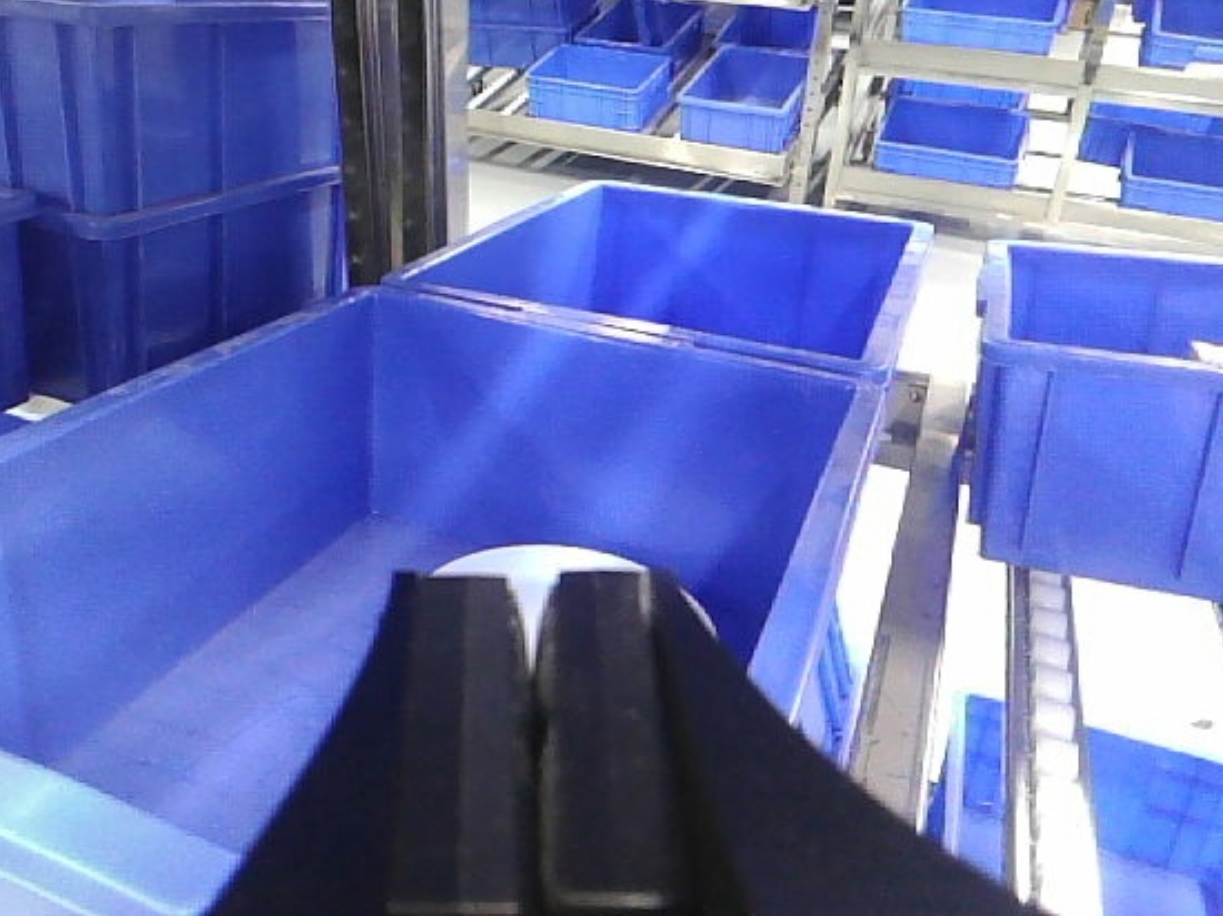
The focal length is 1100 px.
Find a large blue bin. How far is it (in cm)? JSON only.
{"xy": [808, 287], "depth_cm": 104.6}
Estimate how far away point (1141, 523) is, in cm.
73.4
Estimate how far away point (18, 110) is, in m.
0.814
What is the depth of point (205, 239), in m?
0.906
